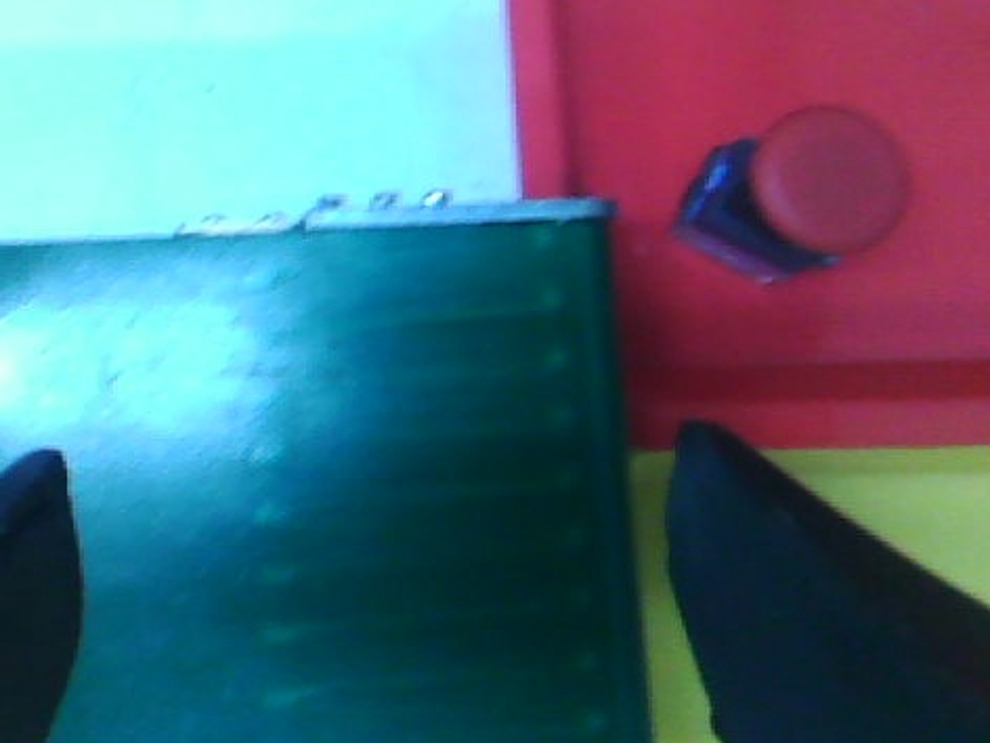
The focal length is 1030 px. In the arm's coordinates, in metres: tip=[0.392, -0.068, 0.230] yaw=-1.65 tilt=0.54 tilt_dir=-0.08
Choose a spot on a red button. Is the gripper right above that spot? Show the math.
Red button: pixel (827, 171)
Spot straight below the gripper: (386, 469)
Error right in the picture: about 0.110 m
Error up in the picture: about 0.070 m
Picture right, in the arm's axes = (cos(yaw), sin(yaw)) = (cos(-1.65), sin(-1.65)) = (-0.079, -0.997)
Picture up, in the arm's axes = (-sin(yaw), cos(yaw)) = (0.997, -0.079)
Move = error right * picture right + error up * picture up = 0.110 * (-0.079, -0.997) + 0.070 * (0.997, -0.079) = (0.061, -0.115) m
Target = tip + move = (0.392, -0.068) + (0.061, -0.115) = (0.453, -0.183) m
Length of the move = sqrt(0.061^2 + (-0.115)^2) = 0.130 m
Lined up (within 0.02 m)? 0.130 >= 0.02, so no
